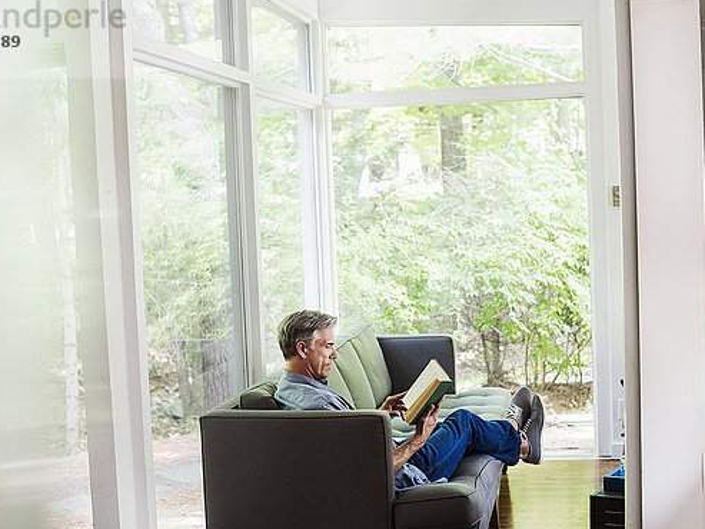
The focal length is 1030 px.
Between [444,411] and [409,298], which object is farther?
[409,298]

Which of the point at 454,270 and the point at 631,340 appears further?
the point at 454,270

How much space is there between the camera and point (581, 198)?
20.4ft

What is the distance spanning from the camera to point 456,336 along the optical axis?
6.42m

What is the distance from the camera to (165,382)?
3.92m

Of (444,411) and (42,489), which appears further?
(444,411)

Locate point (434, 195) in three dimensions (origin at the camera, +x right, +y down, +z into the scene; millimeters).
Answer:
(505, -430, 6381)

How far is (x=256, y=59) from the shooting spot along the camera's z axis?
16.7ft

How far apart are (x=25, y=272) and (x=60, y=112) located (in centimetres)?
53

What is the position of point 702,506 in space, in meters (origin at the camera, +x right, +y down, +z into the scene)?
(1.14, 0.79, 3.35)

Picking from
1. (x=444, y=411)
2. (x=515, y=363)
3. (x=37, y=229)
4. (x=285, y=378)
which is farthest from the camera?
(x=515, y=363)

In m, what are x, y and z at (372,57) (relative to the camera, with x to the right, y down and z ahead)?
(0.12, -1.26, 6.29)

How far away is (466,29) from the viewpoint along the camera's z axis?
6220mm

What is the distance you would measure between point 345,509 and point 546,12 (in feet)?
11.9

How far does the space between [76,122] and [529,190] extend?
3564mm

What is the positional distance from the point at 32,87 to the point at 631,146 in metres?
1.93

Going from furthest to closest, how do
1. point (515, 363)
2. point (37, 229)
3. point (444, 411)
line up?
point (515, 363), point (444, 411), point (37, 229)

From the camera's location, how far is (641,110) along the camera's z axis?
3348 mm

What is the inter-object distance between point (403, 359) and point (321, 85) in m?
1.73

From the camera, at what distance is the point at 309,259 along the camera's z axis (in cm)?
617

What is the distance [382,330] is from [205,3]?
8.68 ft

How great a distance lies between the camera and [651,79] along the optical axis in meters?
3.35

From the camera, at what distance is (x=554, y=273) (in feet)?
20.7
